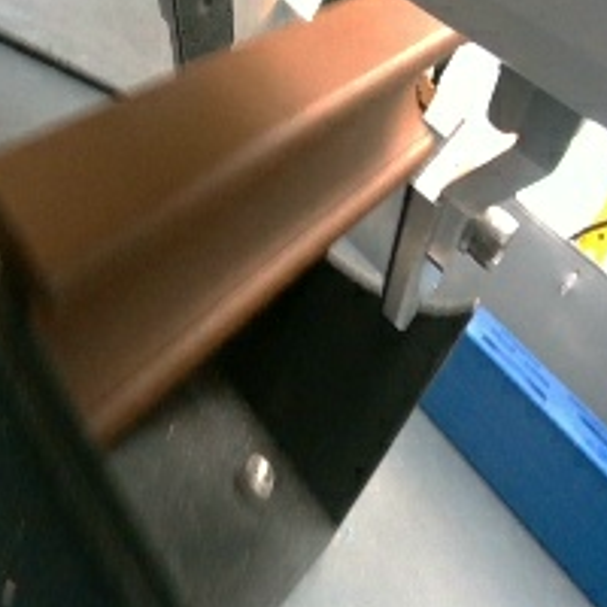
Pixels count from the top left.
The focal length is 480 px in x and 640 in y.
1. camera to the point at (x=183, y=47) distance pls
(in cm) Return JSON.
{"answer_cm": 15.2}
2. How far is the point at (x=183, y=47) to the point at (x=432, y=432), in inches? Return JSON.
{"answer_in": 9.1}
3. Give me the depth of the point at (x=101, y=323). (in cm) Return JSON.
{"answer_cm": 9.8}
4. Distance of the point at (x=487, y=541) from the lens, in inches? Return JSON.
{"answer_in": 9.8}
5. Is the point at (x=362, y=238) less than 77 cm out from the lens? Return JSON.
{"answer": true}
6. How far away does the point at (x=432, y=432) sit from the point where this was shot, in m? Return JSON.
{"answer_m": 0.306}
